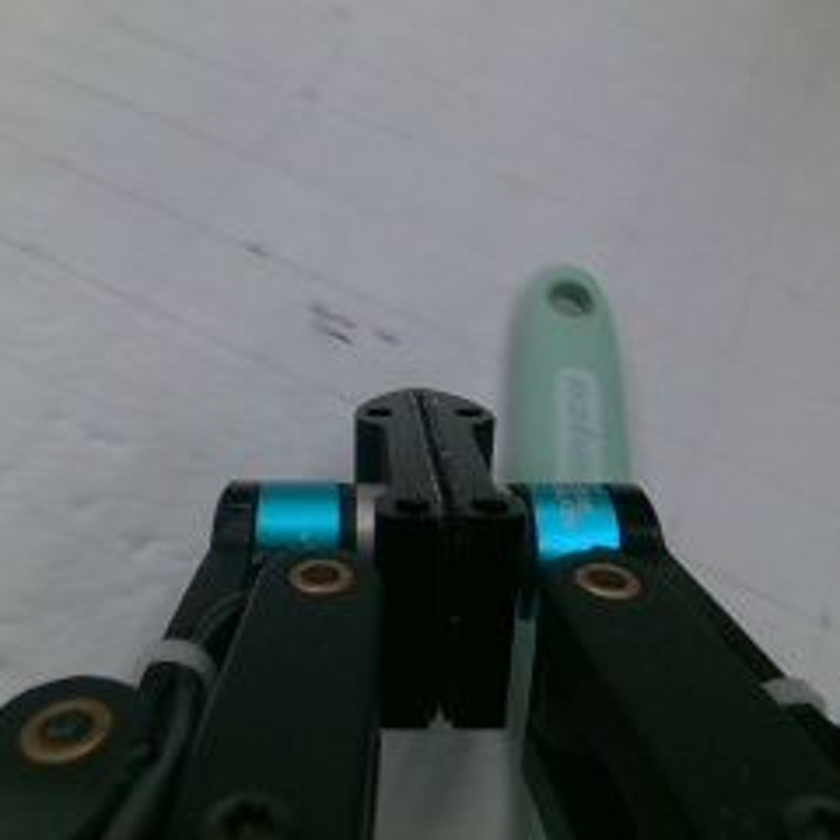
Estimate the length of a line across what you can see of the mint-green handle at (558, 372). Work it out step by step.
Physical size ≈ 1.9 cm
Edges: (505, 372), (621, 372)
Size in pixels = 621 - 505 = 116 px
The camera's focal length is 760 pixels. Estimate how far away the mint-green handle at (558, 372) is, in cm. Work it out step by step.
Depth = focal length × physical size / size in pixels = 760 × 1.9 / 116 = 12.4 cm
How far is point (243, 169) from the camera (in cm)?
14.8
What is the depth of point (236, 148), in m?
0.150
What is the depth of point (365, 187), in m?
0.147
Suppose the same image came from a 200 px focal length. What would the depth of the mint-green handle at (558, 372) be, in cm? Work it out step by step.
Depth = focal length × physical size / size in pixels = 200 × 1.9 / 116 = 3.3 cm
